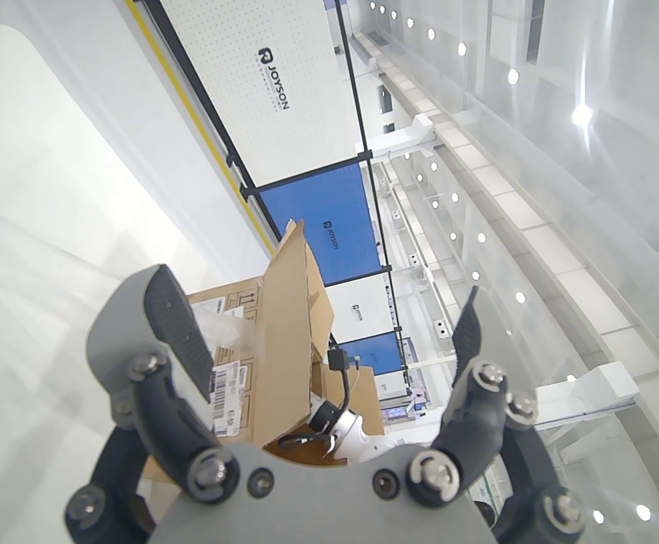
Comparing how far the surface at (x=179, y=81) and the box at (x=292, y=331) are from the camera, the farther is the surface at (x=179, y=81).
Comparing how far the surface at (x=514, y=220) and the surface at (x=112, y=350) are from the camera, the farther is the surface at (x=514, y=220).
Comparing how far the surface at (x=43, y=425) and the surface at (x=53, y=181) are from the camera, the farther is the surface at (x=53, y=181).
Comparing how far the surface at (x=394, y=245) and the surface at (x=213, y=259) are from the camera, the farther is the surface at (x=394, y=245).
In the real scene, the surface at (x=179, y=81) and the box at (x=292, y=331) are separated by 92 inches, point to point.
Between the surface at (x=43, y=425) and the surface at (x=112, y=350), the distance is 11 inches.
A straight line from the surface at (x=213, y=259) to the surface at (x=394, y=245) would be 222 inches long.
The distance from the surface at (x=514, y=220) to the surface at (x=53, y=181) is 236 inches.
